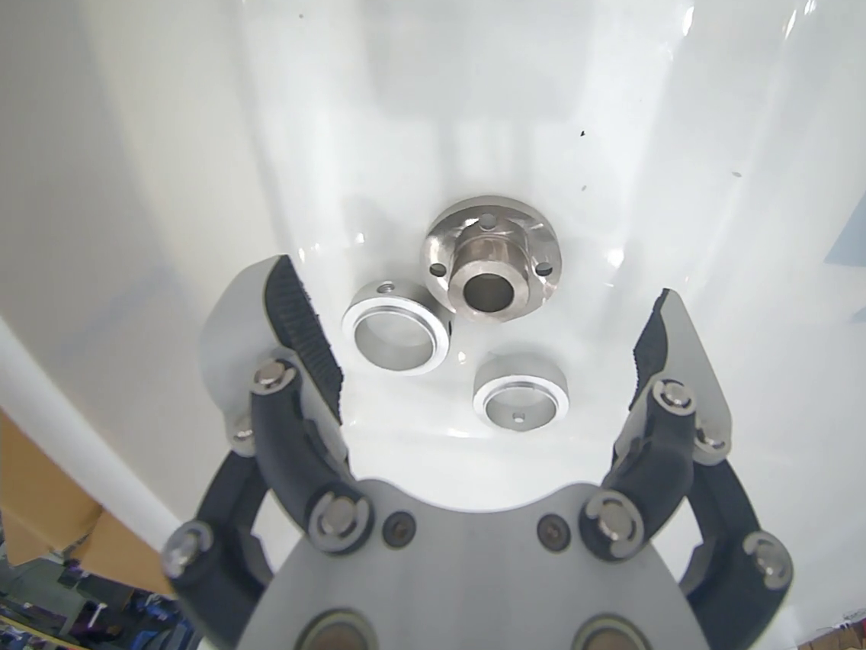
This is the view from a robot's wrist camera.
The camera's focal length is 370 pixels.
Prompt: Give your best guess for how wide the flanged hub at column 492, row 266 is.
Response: 0.054 meters

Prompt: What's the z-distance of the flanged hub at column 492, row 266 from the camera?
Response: 0.125 meters

